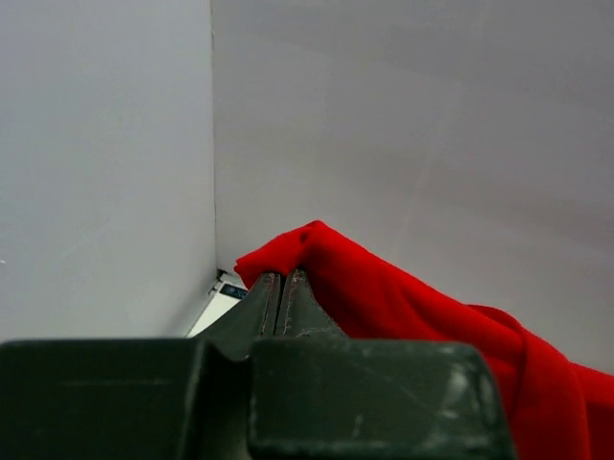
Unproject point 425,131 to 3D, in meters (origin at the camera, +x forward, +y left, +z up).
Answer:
(0.582, -0.195, 0.158)

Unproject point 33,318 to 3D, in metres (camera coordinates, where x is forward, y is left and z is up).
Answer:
(0.401, 0.287, -0.092)

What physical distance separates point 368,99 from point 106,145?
37.7 centimetres

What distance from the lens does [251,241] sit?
0.816 m

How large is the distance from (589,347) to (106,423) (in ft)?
2.991

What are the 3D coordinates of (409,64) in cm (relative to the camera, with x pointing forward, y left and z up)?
(53.7, -15.7, 24.3)

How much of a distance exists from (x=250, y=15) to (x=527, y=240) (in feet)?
1.878

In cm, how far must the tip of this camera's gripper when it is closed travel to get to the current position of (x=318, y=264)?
1.4

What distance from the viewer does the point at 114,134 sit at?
1.440 feet

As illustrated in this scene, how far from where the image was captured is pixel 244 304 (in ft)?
0.337

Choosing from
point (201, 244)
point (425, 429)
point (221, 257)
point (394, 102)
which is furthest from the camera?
point (221, 257)

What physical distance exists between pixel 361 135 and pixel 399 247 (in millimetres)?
229

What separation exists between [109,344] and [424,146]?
61.8 cm

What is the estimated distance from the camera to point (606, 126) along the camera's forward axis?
508 mm

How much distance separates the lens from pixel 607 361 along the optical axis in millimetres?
719

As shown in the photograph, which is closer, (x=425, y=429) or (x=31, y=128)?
(x=425, y=429)

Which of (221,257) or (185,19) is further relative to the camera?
(221,257)

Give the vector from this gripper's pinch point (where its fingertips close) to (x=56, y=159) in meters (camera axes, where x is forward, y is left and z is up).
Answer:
(0.221, 0.237, 0.090)

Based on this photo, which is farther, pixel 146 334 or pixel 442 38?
pixel 146 334

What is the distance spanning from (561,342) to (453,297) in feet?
0.739

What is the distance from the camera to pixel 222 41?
1.948 feet

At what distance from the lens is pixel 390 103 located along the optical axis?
0.575 meters

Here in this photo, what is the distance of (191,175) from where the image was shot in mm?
647

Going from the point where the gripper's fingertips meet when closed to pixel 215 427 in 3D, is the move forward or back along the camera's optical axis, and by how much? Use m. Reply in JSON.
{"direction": "back", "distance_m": 0.100}

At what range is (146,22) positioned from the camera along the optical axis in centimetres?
43.6

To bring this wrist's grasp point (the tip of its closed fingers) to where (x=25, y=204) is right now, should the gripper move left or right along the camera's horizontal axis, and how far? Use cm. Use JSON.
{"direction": "left", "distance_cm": 25.5}

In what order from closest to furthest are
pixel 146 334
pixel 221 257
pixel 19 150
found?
pixel 19 150, pixel 146 334, pixel 221 257
